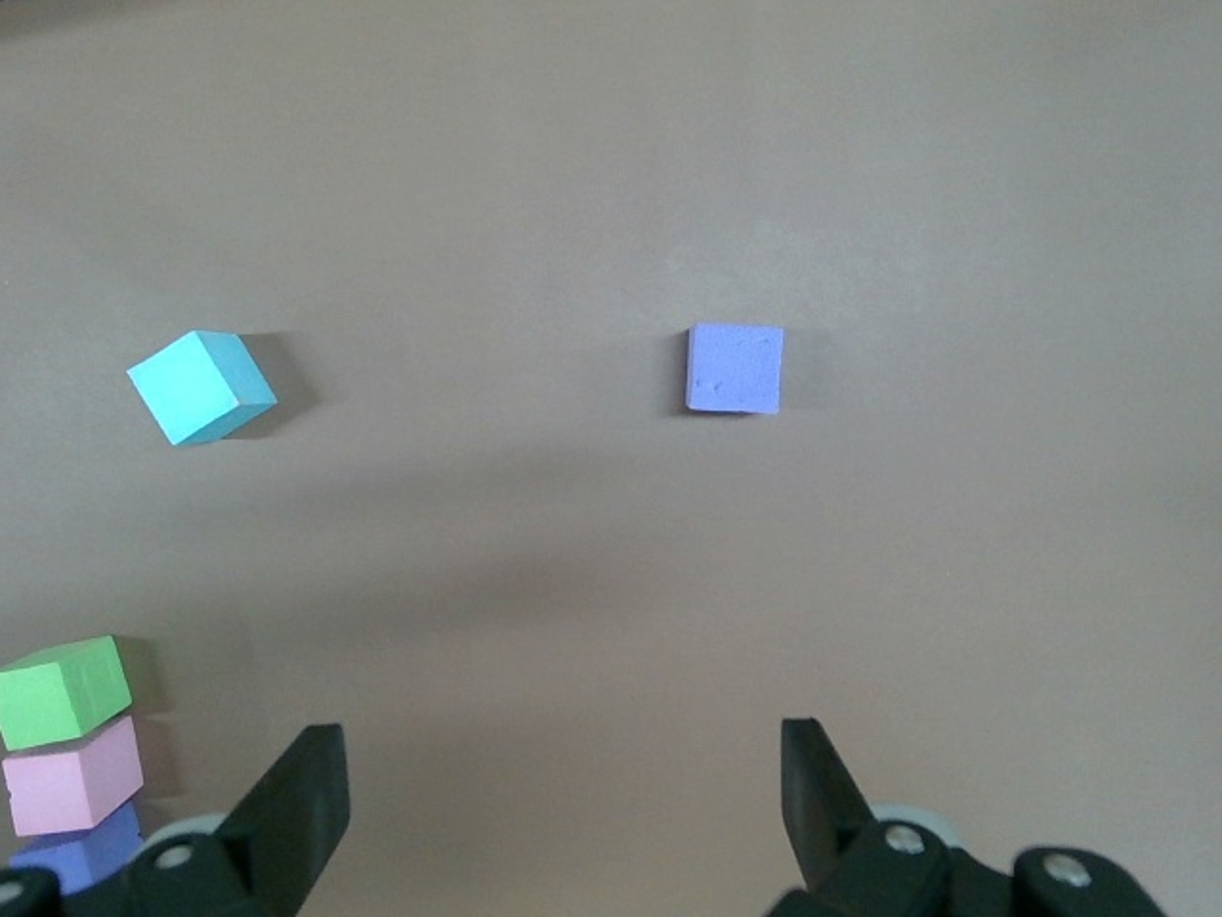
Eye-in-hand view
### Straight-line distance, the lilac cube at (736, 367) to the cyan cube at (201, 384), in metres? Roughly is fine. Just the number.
0.38

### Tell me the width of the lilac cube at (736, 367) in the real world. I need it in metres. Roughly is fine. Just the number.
0.07

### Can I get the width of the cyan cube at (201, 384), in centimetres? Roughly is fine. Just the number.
8

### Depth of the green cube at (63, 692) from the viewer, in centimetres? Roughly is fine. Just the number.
54

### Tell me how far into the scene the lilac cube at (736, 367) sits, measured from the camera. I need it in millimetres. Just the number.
509

